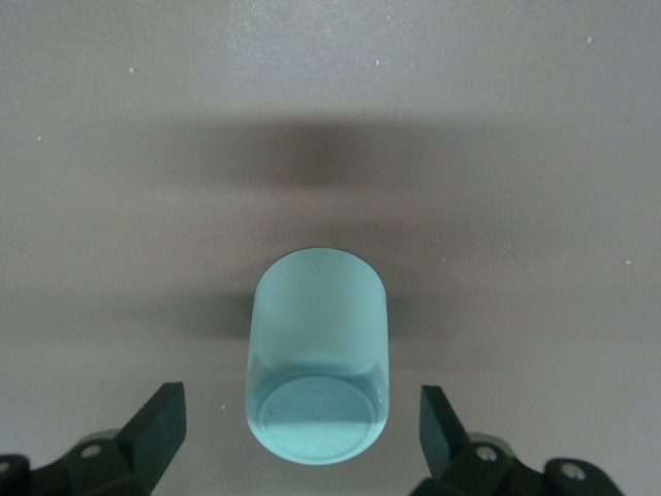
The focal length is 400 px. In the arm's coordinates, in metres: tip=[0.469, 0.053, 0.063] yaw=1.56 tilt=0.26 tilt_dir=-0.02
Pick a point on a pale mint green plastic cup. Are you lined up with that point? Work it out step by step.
Pale mint green plastic cup: pixel (317, 357)
Spot straight below the gripper: (306, 395)
Gap right in the image ≈ 0.006 m
Gap up in the image ≈ 0.025 m
Image right, in the arm's axes = (cos(yaw), sin(yaw)) = (cos(1.56), sin(1.56)) = (0.011, 1.000)
Image up, in the arm's axes = (-sin(yaw), cos(yaw)) = (-1.000, 0.011)
Move = gap right × image right + gap up × image up = 0.006 × (0.011, 1.000) + 0.025 × (-1.000, 0.011) = (-0.025, 0.006) m
Target = tip + move = (0.469, 0.053) + (-0.025, 0.006) = (0.444, 0.059) m
Length of the move = √((-0.025)² + 0.006²) = 0.026 m
Lined up (within 0.02 m)? 0.026 ≥ 0.02, so no
